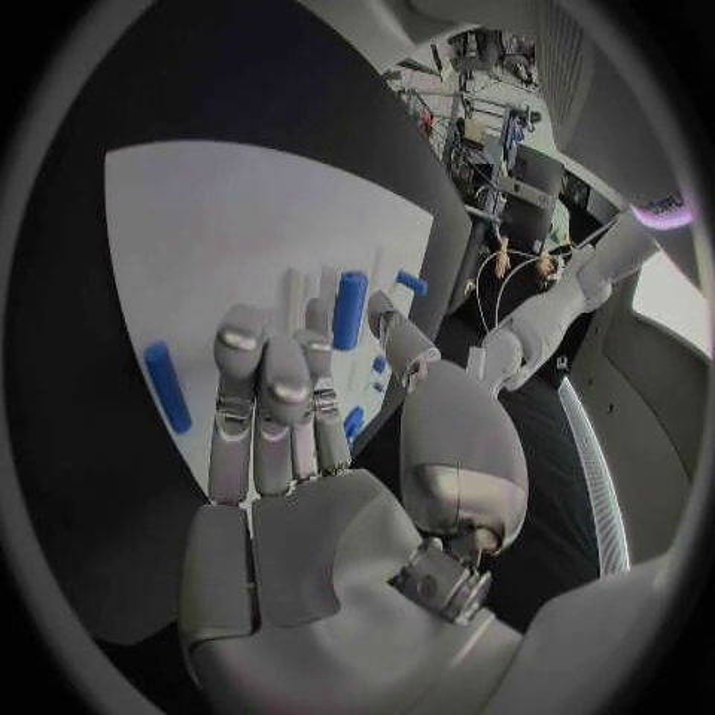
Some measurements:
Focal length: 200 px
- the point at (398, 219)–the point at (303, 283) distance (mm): 145
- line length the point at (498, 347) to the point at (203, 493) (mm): 488
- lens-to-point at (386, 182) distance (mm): 178
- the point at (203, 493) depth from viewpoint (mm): 146
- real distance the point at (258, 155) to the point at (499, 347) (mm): 430
